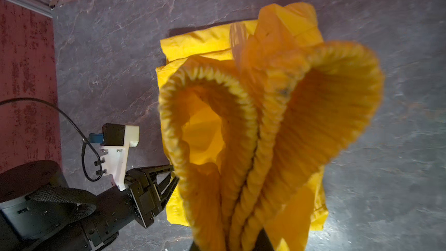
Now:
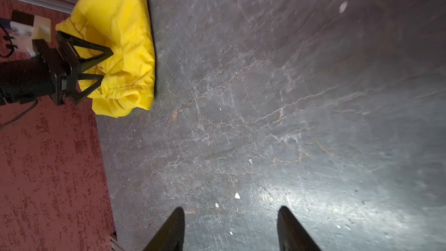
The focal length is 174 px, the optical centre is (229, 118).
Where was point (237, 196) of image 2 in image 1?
hidden
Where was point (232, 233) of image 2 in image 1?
out of view
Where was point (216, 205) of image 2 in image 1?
hidden
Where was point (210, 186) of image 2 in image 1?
hidden
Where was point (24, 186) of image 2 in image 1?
out of view
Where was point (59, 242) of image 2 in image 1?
out of view
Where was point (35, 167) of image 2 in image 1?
out of view
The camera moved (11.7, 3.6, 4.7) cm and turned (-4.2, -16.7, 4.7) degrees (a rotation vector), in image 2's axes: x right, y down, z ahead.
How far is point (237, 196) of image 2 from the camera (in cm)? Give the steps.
Match in image 1: hidden, so can't triangulate
Estimated depth ≈ 25.5 cm
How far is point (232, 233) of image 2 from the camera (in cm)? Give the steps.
Match in image 1: out of view, so can't triangulate
Estimated depth ≈ 27.0 cm
